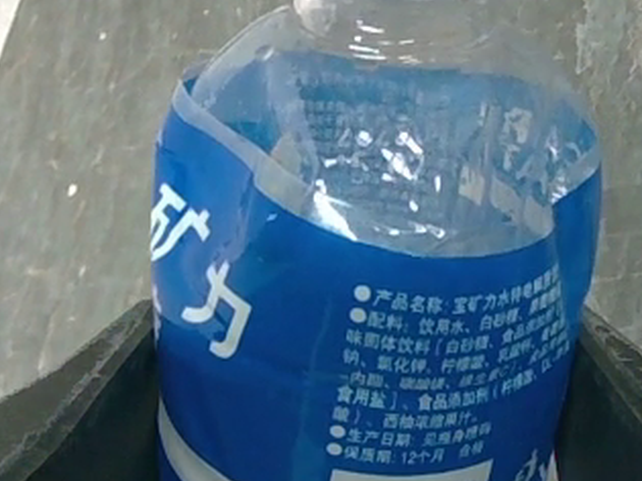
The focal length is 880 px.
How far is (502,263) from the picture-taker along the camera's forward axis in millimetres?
99

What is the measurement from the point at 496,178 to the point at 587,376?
0.04 m

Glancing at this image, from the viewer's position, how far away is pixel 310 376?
4.06 inches

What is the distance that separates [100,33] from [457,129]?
0.49m

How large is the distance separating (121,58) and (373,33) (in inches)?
17.82

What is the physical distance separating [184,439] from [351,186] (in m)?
0.04

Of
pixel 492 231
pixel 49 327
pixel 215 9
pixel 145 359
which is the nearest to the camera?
pixel 492 231

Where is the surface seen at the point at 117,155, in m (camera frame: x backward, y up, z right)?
(-0.508, 0.048, -0.115)

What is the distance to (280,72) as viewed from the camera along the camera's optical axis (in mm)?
104

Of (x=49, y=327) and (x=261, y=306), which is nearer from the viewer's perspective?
(x=261, y=306)

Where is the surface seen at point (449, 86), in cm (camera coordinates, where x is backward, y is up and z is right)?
(-10.0, 1.8, 1.5)

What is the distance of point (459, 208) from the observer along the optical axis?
9.8cm

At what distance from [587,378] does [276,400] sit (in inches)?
1.69

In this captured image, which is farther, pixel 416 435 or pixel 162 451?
pixel 162 451

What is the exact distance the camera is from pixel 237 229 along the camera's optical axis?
0.10 meters

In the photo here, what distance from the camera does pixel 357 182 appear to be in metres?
0.10

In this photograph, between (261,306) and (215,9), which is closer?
(261,306)

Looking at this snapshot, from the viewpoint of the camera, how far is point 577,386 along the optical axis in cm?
12.2

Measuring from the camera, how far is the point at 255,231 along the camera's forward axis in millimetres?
102

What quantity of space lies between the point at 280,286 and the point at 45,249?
46.3 cm

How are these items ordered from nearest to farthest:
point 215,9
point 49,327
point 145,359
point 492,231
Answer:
point 492,231 < point 145,359 < point 215,9 < point 49,327

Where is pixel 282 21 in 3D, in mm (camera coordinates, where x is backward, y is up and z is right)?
(-108, 27, -5)

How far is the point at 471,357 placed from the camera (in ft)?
0.33
